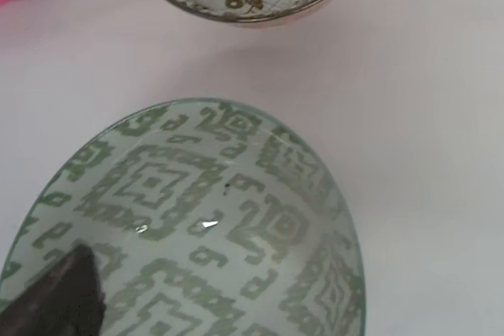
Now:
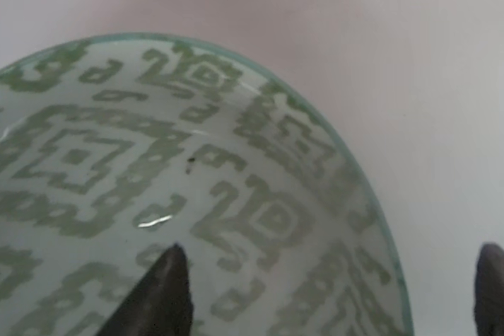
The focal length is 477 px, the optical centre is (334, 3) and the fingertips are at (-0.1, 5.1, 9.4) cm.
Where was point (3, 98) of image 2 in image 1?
[116, 140]
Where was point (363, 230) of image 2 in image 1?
[336, 218]
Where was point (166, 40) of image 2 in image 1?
[215, 102]
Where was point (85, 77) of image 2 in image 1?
[164, 126]
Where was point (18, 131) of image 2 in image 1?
[121, 162]
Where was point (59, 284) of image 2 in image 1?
[138, 272]
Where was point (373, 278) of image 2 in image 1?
[342, 248]
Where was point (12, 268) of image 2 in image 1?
[109, 258]
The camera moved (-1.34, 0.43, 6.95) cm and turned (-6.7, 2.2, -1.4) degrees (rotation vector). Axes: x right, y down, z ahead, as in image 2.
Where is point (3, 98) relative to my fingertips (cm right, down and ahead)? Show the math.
Same point in image 1: (116, 140)
Lens distortion: small
With the camera's turn undone = (116, 140) rotated by (6.7, -2.2, 1.4) degrees = (97, 78)
Parallax in x = 97 - 3 = 94 px
Pixels from centre = 97 - 334 = -237 px
Depth = (focal length · move right - pixels from centre · move ahead) / parallax = (477 · (-1.34) - (-237) · 6.95) / 94 = (-639.18 - (-1647.15)) / 94 = 1007.97 / 94 = 10.7 cm
Right of the camera = (x - centre x) · depth / focal length = (3 - 334) · 10.7 / 477 = -7.4 cm
Down from the camera = (y - centre y) · depth / focal length = (98 - 3) · 10.7 / 477 = 2.1 cm
Offset = (right, down, depth) - fingertips = (-7.4, 2.1, 10.7) - (-0.1, 5.1, 9.4) = (-7.3, -3.0, 1.3) cm
Would closing now pinch that exact spot? no
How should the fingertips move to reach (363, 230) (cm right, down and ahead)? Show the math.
Same point in image 1: (336, 218)
Lens distortion: small, but non-square pixels can throw off triangulation
Estimated depth ≈ 10.1 cm
Right of the camera ≈ 0.6 cm
Down from the camera ≈ 4.5 cm
Offset = (right, down, depth) - fingertips = (0.6, 4.5, 10.1) - (-0.1, 5.1, 9.4) = (0.7, -0.6, 0.7) cm
Would closing now pinch that exact spot? maybe
